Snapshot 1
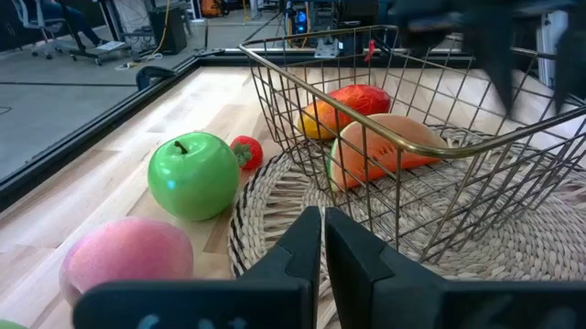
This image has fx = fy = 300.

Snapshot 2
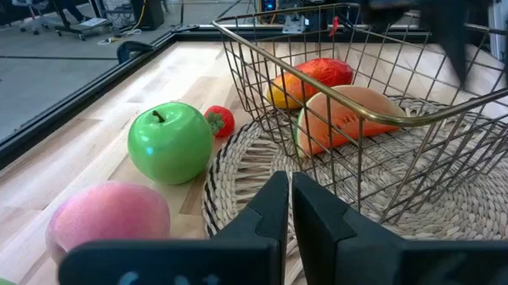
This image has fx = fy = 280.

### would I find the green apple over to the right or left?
Left

